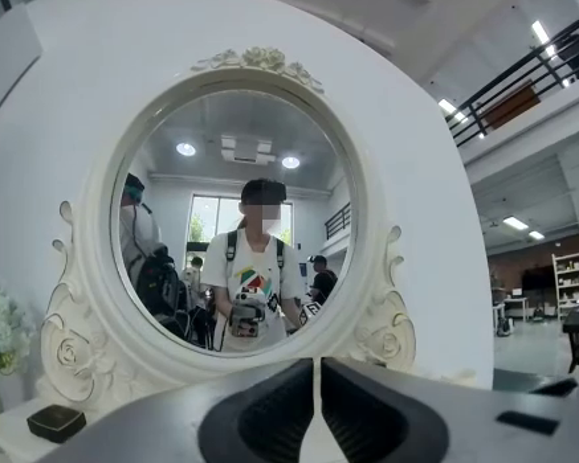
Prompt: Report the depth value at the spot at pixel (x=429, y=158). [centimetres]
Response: around 57.5 centimetres

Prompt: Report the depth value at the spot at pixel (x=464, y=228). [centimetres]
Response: around 54.6 centimetres

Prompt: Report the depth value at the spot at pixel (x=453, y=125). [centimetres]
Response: around 241.8 centimetres

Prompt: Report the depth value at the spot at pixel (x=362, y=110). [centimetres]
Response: around 50.6 centimetres

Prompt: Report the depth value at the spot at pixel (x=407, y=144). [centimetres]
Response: around 53.8 centimetres

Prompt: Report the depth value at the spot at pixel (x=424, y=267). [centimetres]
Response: around 40.0 centimetres

